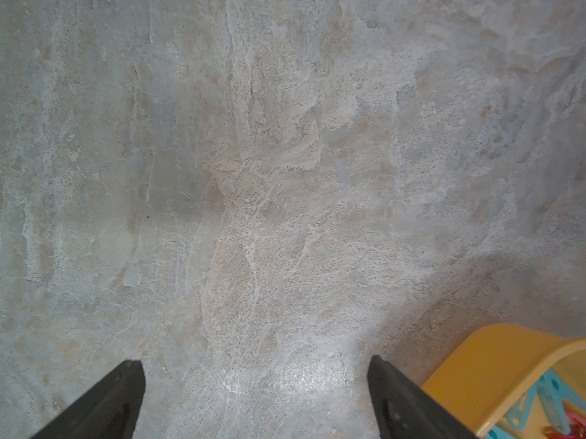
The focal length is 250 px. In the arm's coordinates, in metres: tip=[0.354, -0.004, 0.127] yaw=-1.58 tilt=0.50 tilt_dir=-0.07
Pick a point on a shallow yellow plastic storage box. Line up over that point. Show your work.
Shallow yellow plastic storage box: at (502, 359)
Where the gripper would land: (254, 295)
Gap right in the image ≈ 0.167 m
Gap up in the image ≈ -0.032 m
Image right, in the arm's axes = (cos(yaw), sin(yaw)) = (cos(-1.58), sin(-1.58)) = (-0.009, -1.000)
Image up, in the arm's axes = (-sin(yaw), cos(yaw)) = (1.000, -0.009)
Move = gap right · image right + gap up · image up = 0.167 · (-0.009, -1.000) + (-0.032) · (1.000, -0.009) = (-0.034, -0.167) m
Goal = tip + move = (0.354, -0.004) + (-0.034, -0.167) = (0.320, -0.171) m
Distance to move = √((-0.034)² + (-0.167)²) = 0.170 m
Lined up to begin with (within 0.02 m)? 0.170 ≥ 0.02, so no
